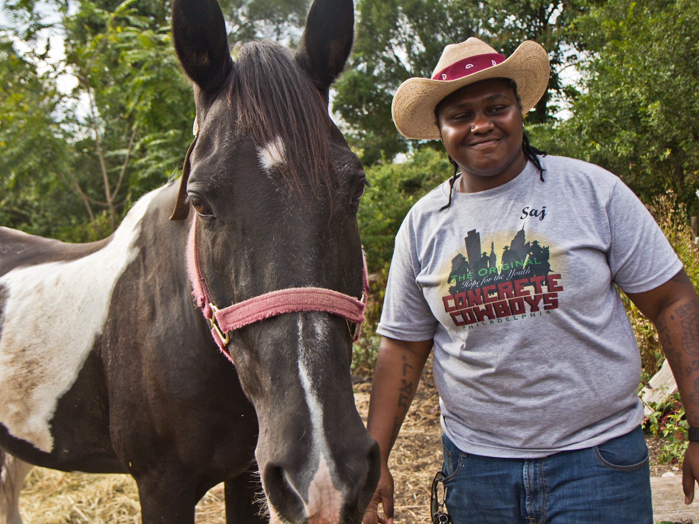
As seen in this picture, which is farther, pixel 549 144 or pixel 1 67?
pixel 549 144

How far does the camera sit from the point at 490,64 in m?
1.47

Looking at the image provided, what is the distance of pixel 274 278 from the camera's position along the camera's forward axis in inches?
44.1

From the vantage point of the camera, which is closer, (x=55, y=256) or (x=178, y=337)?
(x=178, y=337)

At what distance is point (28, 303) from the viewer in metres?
2.16

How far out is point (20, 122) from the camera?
582 centimetres

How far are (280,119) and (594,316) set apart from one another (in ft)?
3.13

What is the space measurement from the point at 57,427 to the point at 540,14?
16301 millimetres

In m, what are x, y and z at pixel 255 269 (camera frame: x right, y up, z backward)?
(-0.22, -0.02, -1.15)

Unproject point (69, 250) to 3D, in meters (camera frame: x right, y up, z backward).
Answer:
(-1.42, 0.06, -2.46)

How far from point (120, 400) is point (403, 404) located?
1017mm

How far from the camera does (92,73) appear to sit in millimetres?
6413

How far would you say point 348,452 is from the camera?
994mm

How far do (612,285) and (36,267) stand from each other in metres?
2.42

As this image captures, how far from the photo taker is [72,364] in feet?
6.38

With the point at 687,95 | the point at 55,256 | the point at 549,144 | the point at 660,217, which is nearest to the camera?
the point at 55,256

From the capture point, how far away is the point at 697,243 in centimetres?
615

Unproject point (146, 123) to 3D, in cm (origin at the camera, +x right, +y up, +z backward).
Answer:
(-249, 170, -606)

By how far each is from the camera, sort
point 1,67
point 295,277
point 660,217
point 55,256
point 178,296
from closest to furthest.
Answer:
point 295,277
point 178,296
point 55,256
point 1,67
point 660,217

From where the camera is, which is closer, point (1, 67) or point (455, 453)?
point (455, 453)

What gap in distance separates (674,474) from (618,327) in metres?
2.42

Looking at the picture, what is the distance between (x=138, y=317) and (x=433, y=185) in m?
10.6

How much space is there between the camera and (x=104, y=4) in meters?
15.8
